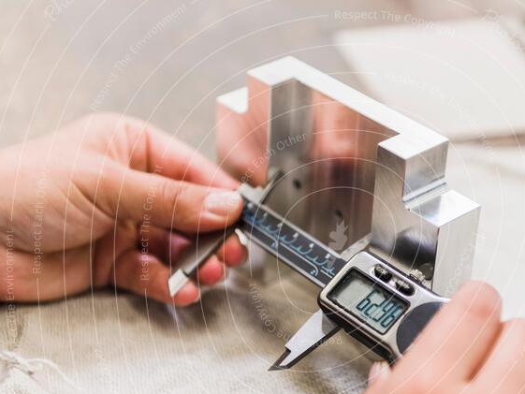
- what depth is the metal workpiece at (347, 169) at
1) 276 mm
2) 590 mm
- 2)
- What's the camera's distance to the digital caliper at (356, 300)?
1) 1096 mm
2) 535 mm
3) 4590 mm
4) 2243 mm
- 2)
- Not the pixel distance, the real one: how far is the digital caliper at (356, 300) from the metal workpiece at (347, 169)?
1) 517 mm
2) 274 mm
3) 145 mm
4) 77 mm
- 4)
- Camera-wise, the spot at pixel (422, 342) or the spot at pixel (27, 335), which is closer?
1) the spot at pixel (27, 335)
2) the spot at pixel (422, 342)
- 2)
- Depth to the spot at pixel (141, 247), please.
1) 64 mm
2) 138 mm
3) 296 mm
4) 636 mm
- 4)
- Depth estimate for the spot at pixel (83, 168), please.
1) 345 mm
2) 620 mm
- 2)
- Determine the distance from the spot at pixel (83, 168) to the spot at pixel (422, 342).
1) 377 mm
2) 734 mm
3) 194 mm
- 3)
